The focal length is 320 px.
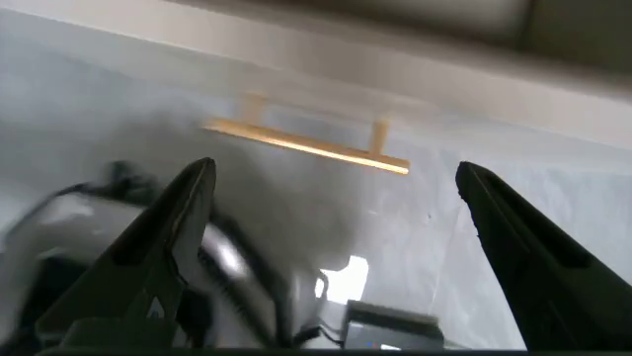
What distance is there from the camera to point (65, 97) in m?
0.618

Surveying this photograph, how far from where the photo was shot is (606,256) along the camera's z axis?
0.608 metres

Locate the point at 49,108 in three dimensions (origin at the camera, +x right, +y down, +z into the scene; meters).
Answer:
(-0.516, -0.134, 0.628)

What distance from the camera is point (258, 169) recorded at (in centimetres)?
64.1

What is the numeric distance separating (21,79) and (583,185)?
107.6cm

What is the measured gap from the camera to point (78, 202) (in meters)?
0.489

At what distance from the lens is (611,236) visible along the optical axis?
600 mm

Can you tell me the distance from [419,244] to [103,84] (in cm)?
68.2

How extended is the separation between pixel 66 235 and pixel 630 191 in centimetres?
95.4

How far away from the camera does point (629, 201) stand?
1.915 feet

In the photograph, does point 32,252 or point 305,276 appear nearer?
point 32,252

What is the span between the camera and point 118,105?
0.612m

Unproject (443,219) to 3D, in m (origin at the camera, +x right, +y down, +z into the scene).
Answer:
(0.253, 0.082, 0.629)

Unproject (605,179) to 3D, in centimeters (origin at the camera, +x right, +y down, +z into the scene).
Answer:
(53.0, 0.5, 58.1)

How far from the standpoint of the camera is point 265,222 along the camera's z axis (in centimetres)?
66.1

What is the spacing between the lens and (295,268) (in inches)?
26.58

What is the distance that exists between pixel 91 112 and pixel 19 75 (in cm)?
15.2

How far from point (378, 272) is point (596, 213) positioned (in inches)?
16.46

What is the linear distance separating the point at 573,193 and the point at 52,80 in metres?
1.000

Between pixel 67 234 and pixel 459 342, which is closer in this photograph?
pixel 67 234
